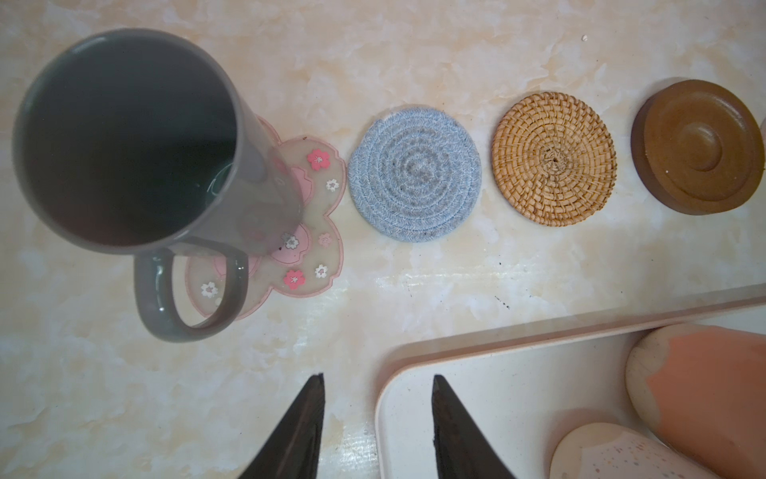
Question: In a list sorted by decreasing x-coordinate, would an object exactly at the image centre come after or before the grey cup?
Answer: Before.

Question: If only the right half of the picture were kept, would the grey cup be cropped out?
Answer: Yes.

